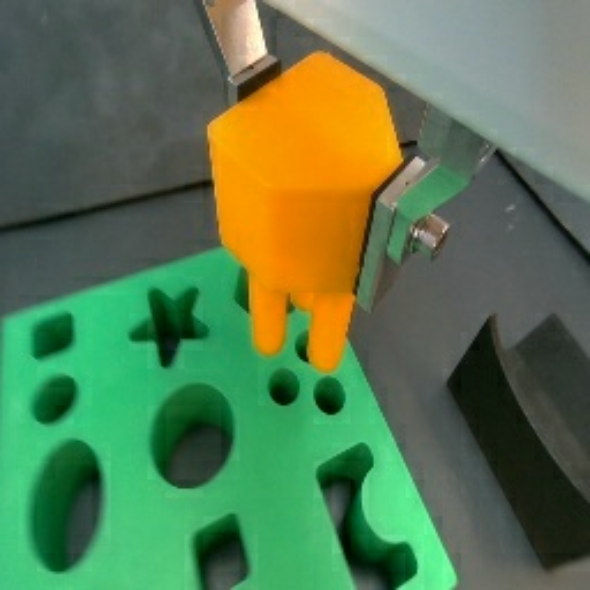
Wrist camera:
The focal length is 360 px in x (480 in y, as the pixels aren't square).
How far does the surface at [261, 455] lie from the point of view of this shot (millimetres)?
about 224 millimetres
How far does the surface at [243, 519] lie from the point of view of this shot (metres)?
about 0.205 metres
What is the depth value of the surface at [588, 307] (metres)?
about 0.374 metres
